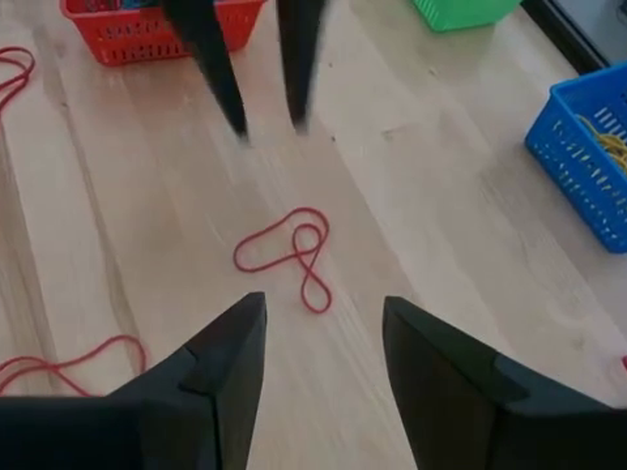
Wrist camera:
lateral correction for the blue basket @ (618, 97)	Right
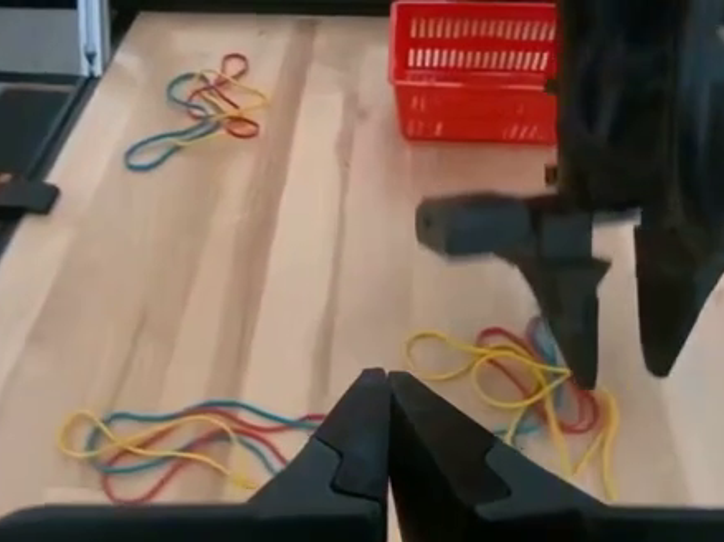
lateral correction for the red basket @ (473, 48)	Right
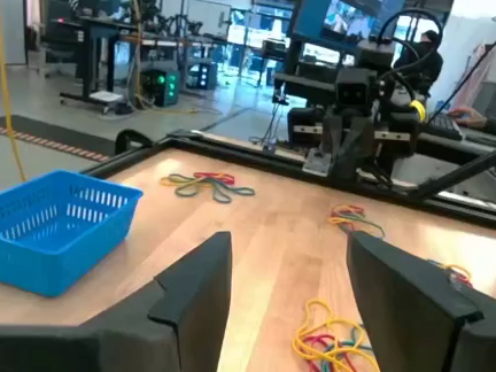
lateral correction for the blue basket @ (37, 233)	Left
